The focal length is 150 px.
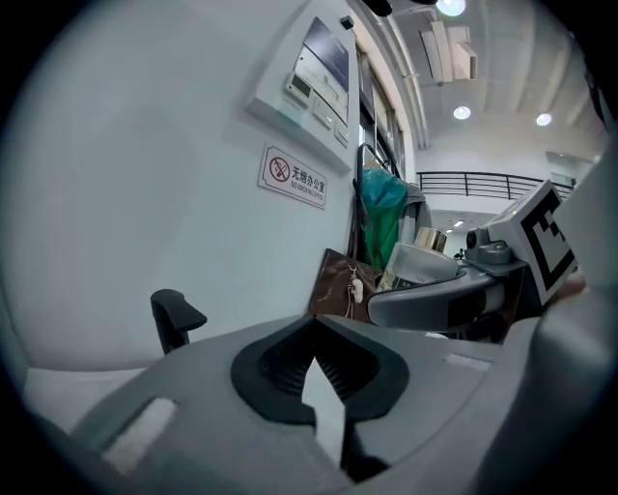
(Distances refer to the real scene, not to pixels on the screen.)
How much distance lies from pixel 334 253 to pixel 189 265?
40.8 centimetres

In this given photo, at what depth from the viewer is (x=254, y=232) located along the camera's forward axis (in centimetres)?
30.6

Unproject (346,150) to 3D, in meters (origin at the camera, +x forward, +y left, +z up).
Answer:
(0.468, -0.127, 0.345)

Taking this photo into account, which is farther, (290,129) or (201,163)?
(290,129)

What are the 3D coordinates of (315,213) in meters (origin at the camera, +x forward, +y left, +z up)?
(0.450, -0.013, 0.101)

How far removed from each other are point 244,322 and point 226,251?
17.0cm

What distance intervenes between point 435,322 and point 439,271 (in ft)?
0.140

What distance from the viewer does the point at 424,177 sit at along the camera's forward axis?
12.141 ft

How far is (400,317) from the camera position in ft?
0.291

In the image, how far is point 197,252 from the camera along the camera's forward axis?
22.1 cm

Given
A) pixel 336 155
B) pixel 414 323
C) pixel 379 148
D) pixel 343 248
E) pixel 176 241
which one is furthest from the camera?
pixel 379 148

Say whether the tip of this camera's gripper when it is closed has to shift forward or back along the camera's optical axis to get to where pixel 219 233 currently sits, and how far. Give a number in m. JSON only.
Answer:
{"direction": "forward", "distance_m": 0.140}

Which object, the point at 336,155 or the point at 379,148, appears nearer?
the point at 336,155

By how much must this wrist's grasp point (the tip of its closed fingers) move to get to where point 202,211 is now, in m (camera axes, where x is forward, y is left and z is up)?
(0.110, 0.201, 0.114)

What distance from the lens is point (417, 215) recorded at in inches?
22.73

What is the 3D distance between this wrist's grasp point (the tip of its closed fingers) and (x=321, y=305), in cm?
36.4

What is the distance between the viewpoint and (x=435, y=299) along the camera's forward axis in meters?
0.075

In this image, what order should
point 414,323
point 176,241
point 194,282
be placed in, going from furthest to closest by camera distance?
point 194,282, point 176,241, point 414,323

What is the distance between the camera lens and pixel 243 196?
0.912 ft

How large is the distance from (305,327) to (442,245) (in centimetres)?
13.8

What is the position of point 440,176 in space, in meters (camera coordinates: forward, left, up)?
(3.392, -4.021, 2.142)

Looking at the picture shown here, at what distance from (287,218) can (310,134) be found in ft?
0.787

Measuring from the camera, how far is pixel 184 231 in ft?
0.662

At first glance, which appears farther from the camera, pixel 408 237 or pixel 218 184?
pixel 408 237

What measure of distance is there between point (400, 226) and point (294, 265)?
0.510 meters

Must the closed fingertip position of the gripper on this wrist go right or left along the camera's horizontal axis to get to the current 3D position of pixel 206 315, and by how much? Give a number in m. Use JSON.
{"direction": "left", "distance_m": 0.213}

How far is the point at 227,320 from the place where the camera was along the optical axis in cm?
26.7
